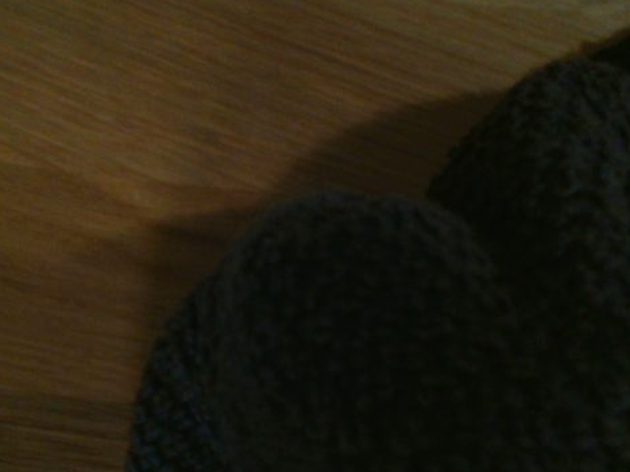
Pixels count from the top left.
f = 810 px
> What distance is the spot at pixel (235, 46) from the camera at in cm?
About 19.0 centimetres
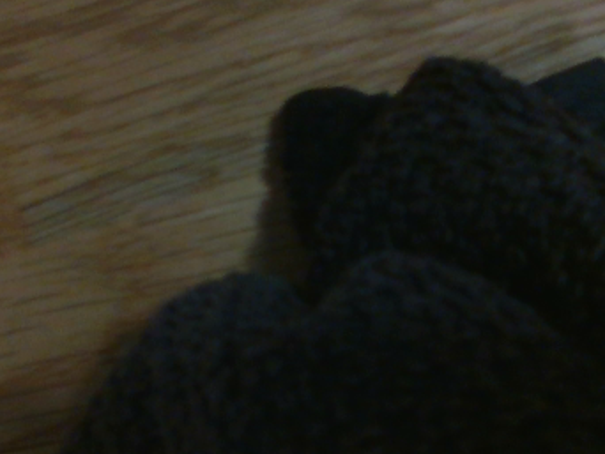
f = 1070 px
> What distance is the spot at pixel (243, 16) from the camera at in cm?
About 15.5 centimetres
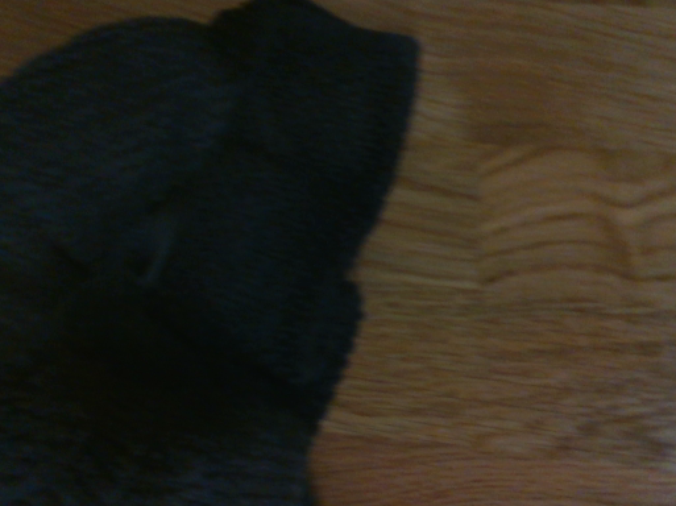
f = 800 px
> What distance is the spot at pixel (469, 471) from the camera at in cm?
About 26.3 centimetres
